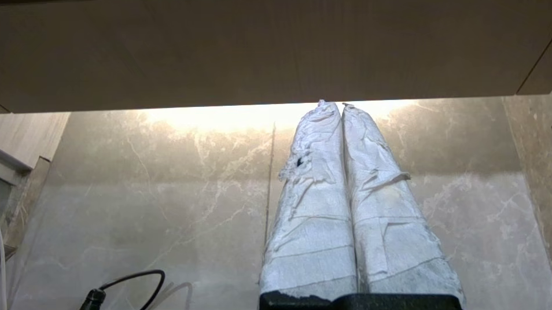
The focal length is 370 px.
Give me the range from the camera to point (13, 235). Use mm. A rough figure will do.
841

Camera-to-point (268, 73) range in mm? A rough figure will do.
601

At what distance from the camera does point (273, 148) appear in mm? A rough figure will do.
813

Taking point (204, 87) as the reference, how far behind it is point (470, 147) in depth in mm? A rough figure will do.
120

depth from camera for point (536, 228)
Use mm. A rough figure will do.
672

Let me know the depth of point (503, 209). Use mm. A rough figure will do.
697

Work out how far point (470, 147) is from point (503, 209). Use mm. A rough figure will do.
142

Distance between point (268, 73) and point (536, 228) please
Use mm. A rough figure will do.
571

